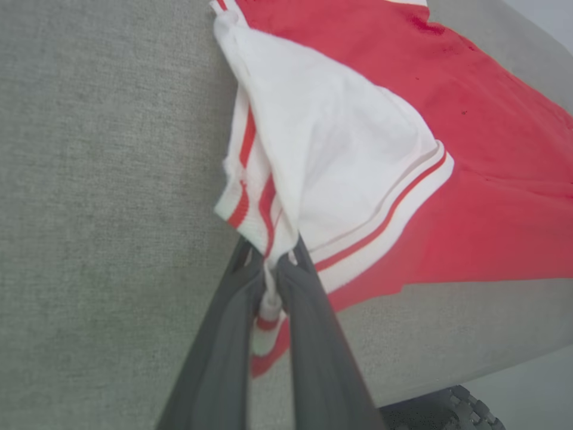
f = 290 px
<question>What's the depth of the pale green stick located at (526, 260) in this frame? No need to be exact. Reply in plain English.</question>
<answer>This photo doesn't show any pale green stick.</answer>
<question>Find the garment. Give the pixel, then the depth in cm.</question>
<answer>(501, 197), 25 centimetres</answer>
